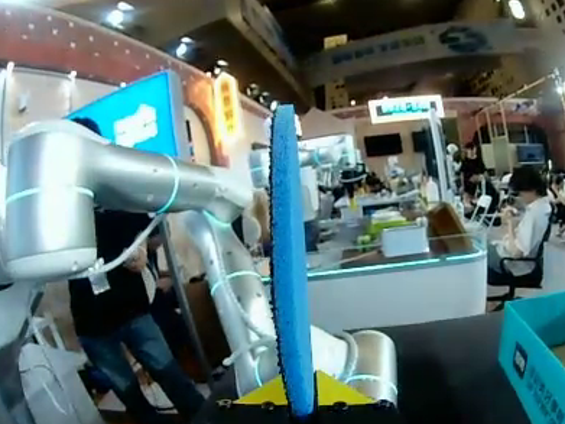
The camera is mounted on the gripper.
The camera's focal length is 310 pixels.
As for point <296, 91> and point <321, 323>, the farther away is point <296, 91>.
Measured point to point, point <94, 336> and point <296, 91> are 679 centimetres apart.
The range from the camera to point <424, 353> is 59 centimetres.
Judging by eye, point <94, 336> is 102 centimetres from the camera.
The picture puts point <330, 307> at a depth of 128 centimetres.
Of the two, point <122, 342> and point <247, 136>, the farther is point <247, 136>.
